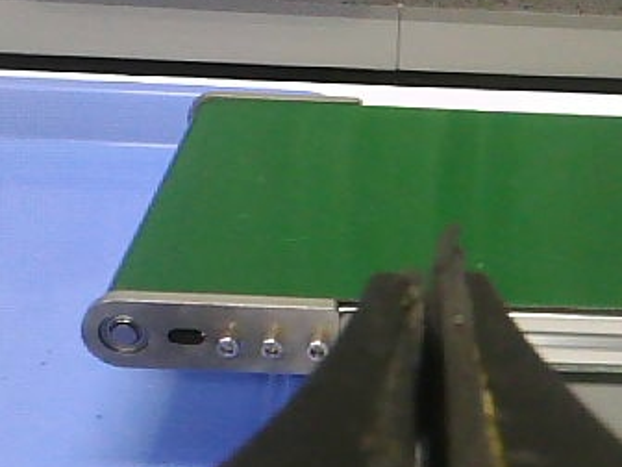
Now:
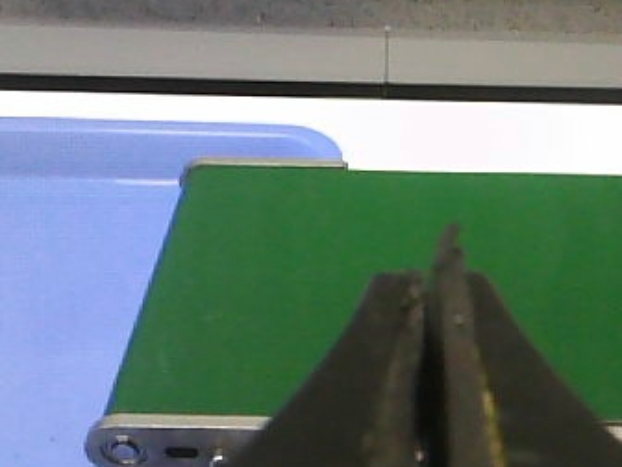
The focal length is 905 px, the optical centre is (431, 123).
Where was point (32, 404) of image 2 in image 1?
[22, 332]
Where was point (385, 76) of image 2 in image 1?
[396, 63]
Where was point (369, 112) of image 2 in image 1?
[380, 94]
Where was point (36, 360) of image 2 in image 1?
[28, 293]
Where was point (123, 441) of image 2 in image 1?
[123, 322]
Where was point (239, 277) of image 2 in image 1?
[250, 188]
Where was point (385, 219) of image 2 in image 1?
[403, 146]
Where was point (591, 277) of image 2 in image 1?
[620, 197]
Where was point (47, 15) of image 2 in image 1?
out of view
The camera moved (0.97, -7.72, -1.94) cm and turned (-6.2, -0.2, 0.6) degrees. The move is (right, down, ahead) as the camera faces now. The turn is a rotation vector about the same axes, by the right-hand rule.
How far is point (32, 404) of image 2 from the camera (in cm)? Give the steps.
Same point in image 1: (22, 332)
Lens distortion: small
Corrected for the turn = (22, 332) rotated by (6.2, 0.2, -0.6) degrees = (35, 235)
Disparity in y = 235 − 404 = -169 px
Pixels from centre = 235 − 123 = 112 px
Depth = (focal length × move down − pixels from centre × move ahead) ÷ disparity = (905 × (-7.72) − 112 × (-1.94)) ÷ (-169) = (-6986.6 − (-217.28)) ÷ (-169) = -6769.32 ÷ (-169) = 40.1 cm
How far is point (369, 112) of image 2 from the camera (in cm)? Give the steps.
Same point in image 1: (380, 94)
Lens distortion: small
Corrected for the turn = (380, 94) rotated by (6.2, 0.2, -0.6) degrees = (382, -4)
Disparity in y = -4 − 112 = -116 px
Pixels from centre = -4 − 123 = -127 px
Depth = (focal length × move down − pixels from centre × move ahead) ÷ disparity = (905 × (-7.72) − (-127) × (-1.94)) ÷ (-116) = (-6986.6 − 246.38) ÷ (-116) = -7232.98 ÷ (-116) = 62.4 cm
